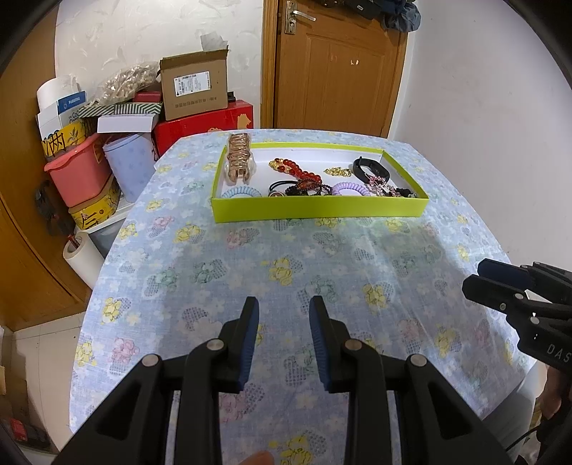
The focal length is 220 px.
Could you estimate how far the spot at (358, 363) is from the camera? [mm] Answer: 66
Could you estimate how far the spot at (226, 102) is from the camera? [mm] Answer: 693
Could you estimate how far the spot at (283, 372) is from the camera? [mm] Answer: 140
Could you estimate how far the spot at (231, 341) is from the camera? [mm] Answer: 81
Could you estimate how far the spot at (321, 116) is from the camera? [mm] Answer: 1016
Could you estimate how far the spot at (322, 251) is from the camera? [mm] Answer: 217
